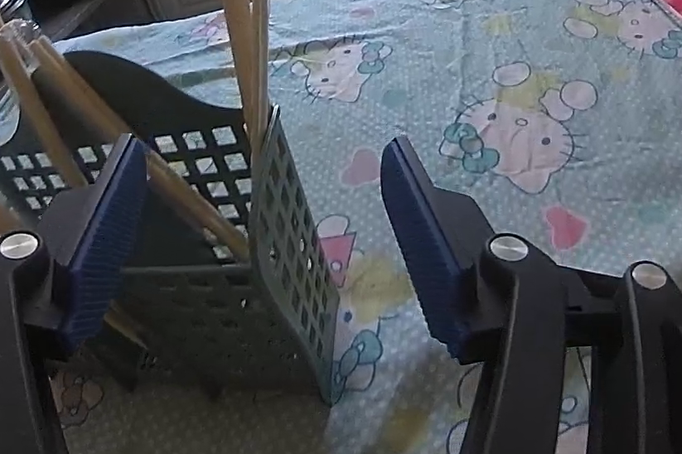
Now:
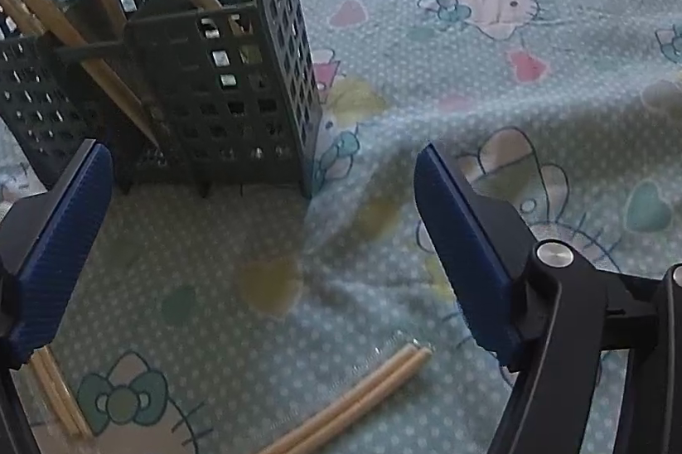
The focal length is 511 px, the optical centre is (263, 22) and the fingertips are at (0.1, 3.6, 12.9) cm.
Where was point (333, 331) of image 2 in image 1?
out of view
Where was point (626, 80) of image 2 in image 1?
[674, 236]
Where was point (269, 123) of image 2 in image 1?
[277, 333]
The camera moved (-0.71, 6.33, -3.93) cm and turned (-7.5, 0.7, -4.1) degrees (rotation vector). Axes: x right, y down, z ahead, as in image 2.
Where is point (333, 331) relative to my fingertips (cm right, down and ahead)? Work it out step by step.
Same point in image 1: out of view, so can't triangulate
Estimated depth ≈ 17.5 cm
Right of the camera ≈ 2.8 cm
Down from the camera ≈ 12.3 cm
From the fingertips = (right, down, depth) − fingertips = (2.8, 12.3, 17.5) − (0.1, 3.6, 12.9) = (2.7, 8.7, 4.6) cm
Would closing now pinch that exact spot? no
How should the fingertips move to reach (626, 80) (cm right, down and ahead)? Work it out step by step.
Same point in image 1: (674, 236)
Lens distortion: too large to triangulate
Estimated depth ≈ 22.5 cm
Right of the camera ≈ 19.7 cm
Down from the camera ≈ 3.2 cm
From the fingertips = (right, down, depth) − fingertips = (19.7, 3.2, 22.5) − (0.1, 3.6, 12.9) = (19.6, -0.4, 9.6) cm
Would closing now pinch that exact spot? no
